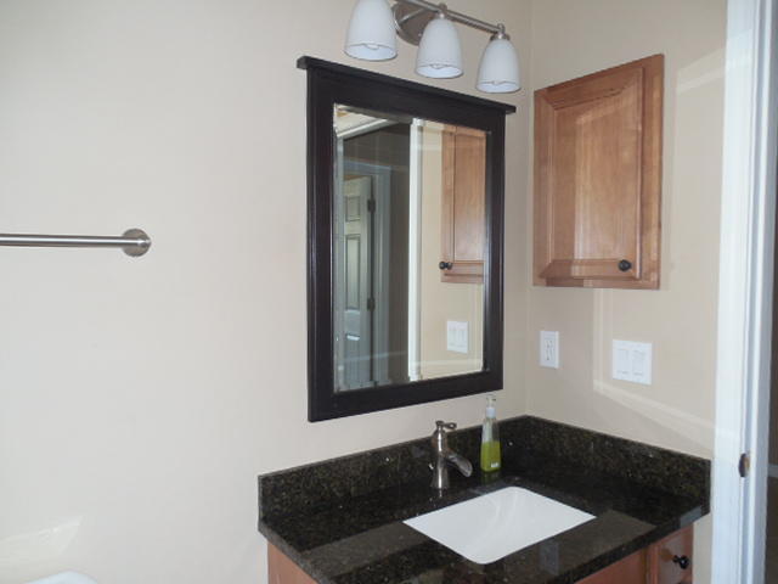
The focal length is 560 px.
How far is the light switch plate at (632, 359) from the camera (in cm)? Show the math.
Edge pixels: (632, 340), (632, 383)
Real size ≈ 12.1 cm
Size in the image = 383 − 340 = 43 px
Depth = focal length × real size / size in the image = 560 × 12.1 / 43 = 157.6 cm
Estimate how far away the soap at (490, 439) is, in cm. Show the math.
Edge pixels: (490, 396), (490, 473)
Real size ≈ 22.8 cm
Size in the image = 473 − 396 = 77 px
Depth = focal length × real size / size in the image = 560 × 22.8 / 77 = 165.8 cm
